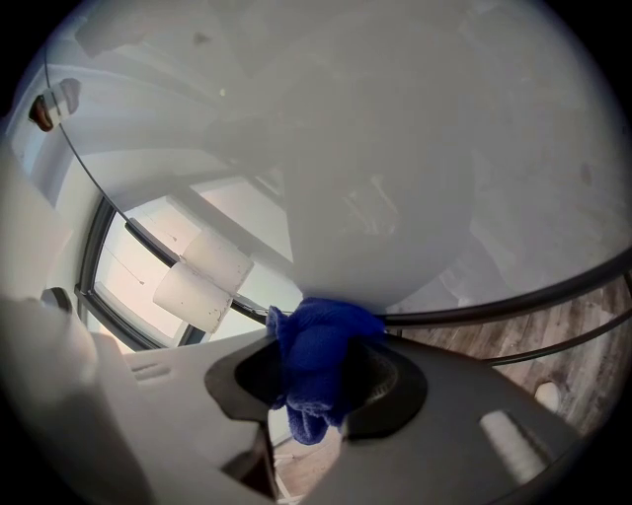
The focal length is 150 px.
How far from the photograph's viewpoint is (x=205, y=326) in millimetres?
169
